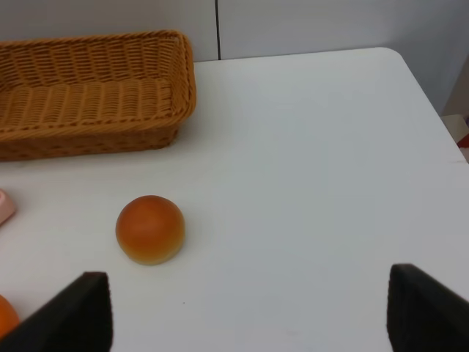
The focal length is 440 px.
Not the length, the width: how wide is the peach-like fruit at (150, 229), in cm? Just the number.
6.6
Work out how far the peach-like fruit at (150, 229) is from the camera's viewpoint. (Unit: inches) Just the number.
16.2
